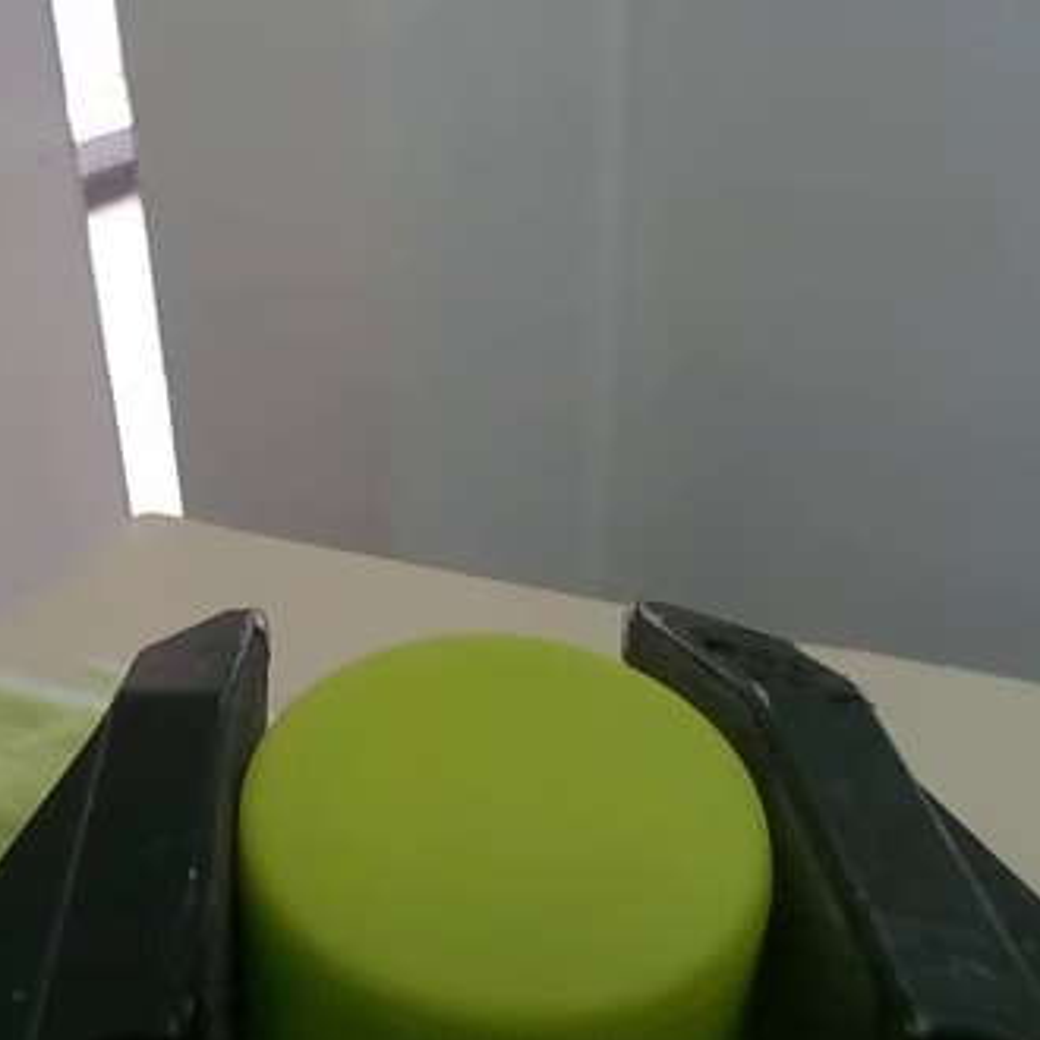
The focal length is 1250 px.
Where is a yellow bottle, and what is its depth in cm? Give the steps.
Location: (505, 843)
Endpoints: (244, 959), (751, 959)
Apparent span = 751 - 244 = 507 px
Real span ≈ 2.7 cm
Depth = focal length * real span / apparent span = 1250 * 2.7 / 507 = 6.7 cm
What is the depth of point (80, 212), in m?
0.735
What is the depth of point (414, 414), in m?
0.808
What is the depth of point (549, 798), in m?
0.071
